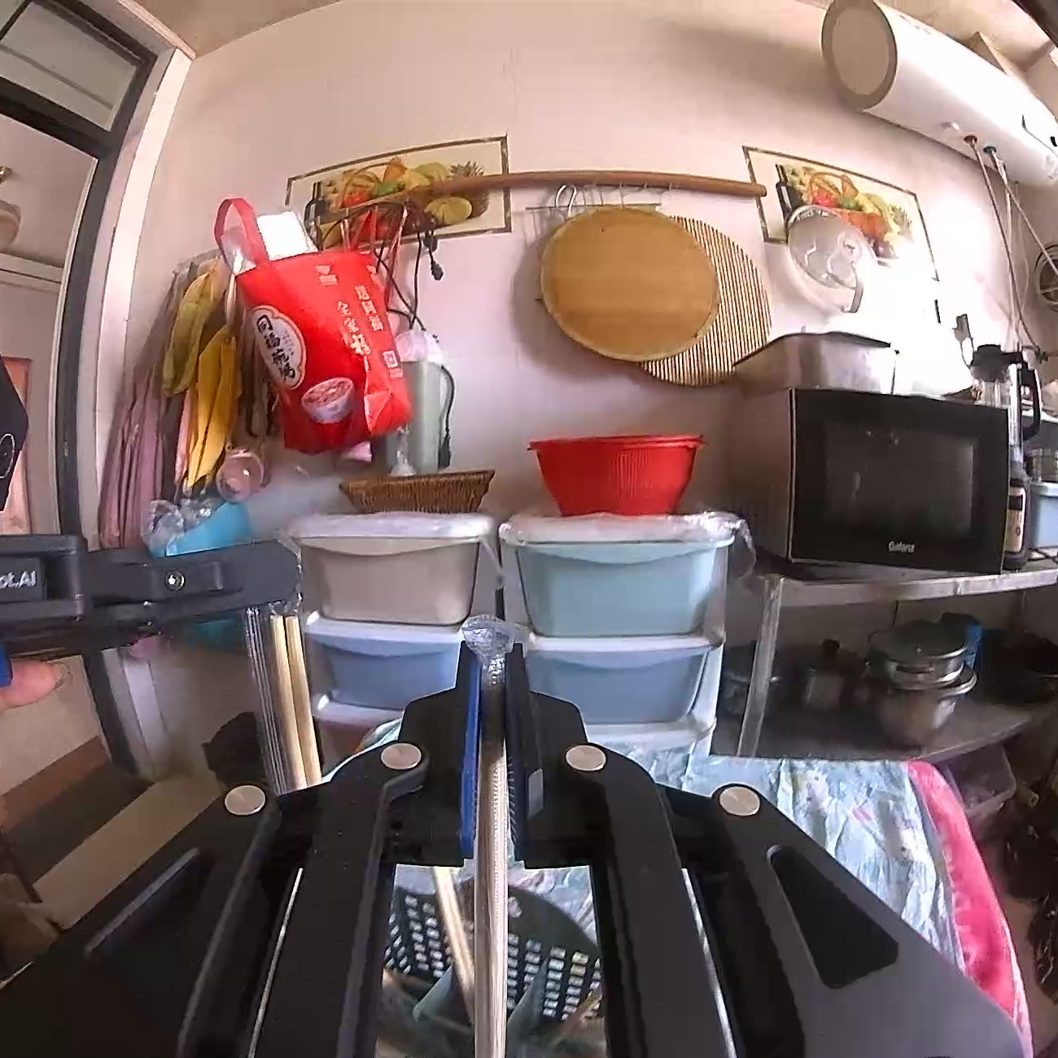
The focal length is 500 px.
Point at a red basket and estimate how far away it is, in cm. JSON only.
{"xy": [592, 475], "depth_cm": 72.2}
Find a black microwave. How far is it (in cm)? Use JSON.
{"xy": [836, 475], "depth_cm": 59.0}
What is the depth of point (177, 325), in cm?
101.7
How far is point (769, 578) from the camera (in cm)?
63.2
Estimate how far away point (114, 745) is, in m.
1.220
